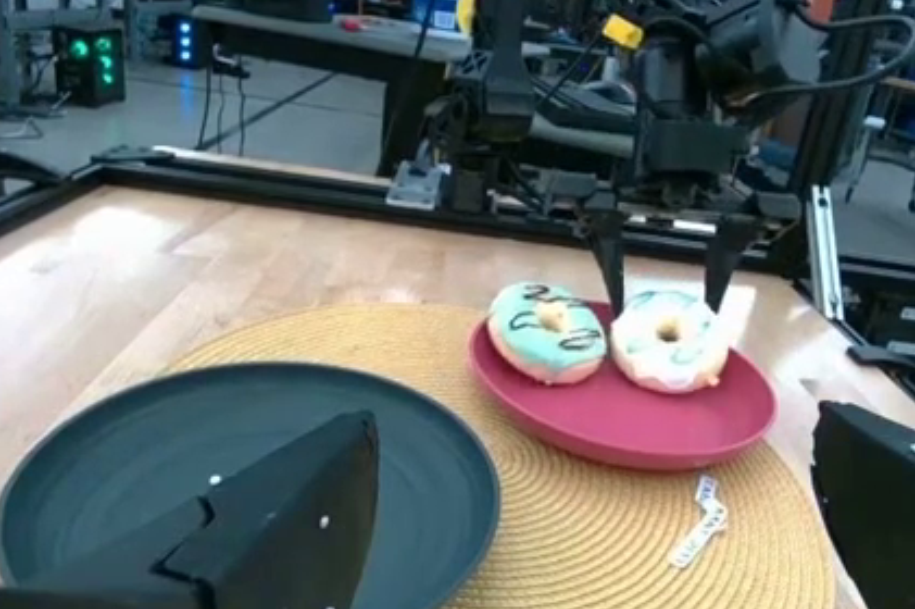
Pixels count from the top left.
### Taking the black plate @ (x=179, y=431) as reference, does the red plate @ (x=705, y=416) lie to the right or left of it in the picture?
right

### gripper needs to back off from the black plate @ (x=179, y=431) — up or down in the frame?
up

